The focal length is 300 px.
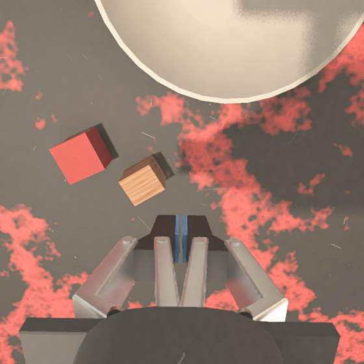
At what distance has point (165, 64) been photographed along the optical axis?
205 millimetres

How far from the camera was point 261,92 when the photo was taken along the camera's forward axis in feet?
0.65

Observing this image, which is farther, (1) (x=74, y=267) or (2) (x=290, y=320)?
(2) (x=290, y=320)

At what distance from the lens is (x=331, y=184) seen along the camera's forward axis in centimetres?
27.2

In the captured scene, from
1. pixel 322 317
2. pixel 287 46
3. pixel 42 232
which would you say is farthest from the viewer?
pixel 322 317

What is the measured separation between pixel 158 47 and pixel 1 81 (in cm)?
13.0

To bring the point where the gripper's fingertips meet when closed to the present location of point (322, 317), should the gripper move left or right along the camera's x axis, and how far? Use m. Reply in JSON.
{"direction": "right", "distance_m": 0.151}

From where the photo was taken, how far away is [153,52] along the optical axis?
0.20 meters

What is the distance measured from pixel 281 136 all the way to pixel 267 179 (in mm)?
39

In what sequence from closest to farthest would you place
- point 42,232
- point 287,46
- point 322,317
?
point 287,46 → point 42,232 → point 322,317

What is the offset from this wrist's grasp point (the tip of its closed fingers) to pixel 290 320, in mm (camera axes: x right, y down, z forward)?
(117, 123, 161)

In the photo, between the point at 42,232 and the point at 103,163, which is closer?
the point at 103,163

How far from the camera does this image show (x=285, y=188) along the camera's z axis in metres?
0.27

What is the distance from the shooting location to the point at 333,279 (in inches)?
12.06

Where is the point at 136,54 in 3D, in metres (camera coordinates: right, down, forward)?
(-0.029, -0.080, 0.189)

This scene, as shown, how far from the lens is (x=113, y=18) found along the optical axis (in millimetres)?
185

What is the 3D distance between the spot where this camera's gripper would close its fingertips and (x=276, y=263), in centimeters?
17.5

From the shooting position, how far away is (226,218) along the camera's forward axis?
281 mm

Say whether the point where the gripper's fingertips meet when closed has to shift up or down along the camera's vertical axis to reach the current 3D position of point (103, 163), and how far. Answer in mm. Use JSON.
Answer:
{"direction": "up", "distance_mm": 39}

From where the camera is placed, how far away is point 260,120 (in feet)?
0.83

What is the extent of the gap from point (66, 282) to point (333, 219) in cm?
26.7

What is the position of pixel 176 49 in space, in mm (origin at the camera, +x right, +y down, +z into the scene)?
(-4, -95, 216)

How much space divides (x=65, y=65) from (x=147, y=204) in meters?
0.13

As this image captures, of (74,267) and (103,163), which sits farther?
(74,267)

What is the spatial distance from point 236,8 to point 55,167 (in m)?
0.19

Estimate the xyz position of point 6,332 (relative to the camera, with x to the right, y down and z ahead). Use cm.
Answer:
(-18.6, 15.9, 31.9)

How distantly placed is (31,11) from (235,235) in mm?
247
